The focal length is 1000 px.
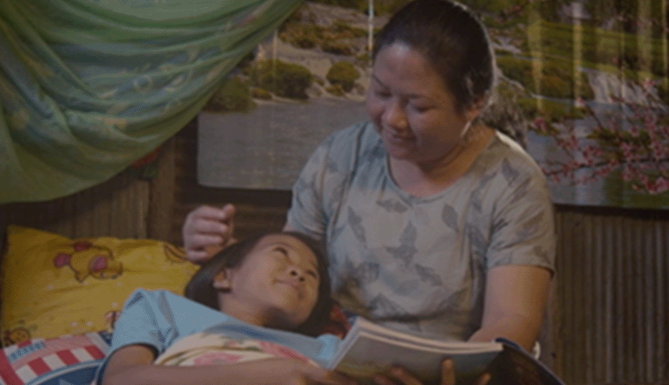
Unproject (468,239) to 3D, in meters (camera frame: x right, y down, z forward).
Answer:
(0.24, 0.08, 1.77)

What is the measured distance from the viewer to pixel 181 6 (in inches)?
76.3

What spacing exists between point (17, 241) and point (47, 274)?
11cm

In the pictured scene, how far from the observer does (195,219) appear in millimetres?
1868

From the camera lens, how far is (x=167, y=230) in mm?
1973

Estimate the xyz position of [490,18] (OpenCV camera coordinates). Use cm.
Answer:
(39, -43, 246)

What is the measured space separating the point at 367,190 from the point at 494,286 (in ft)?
0.94

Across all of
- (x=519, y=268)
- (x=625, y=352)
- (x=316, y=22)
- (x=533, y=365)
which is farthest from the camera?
(x=625, y=352)

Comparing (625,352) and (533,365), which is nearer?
(533,365)

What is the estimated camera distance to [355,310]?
1.76 m

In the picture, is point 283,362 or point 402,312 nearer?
point 283,362

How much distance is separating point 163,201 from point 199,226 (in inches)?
8.3

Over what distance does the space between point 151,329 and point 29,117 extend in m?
0.51

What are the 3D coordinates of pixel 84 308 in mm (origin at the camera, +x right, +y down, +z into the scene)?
(-451, 210, 1819)

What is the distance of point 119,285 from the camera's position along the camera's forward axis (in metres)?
1.85

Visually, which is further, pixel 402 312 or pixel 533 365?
pixel 402 312

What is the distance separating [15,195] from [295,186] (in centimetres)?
51

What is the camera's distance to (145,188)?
2.01 m

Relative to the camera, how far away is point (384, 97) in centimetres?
177

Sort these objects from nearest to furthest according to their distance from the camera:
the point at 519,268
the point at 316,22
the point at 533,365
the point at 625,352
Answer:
1. the point at 533,365
2. the point at 519,268
3. the point at 316,22
4. the point at 625,352

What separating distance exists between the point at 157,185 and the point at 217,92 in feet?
0.73

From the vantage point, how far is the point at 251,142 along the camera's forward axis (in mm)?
2020

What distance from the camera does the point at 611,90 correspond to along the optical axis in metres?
2.74
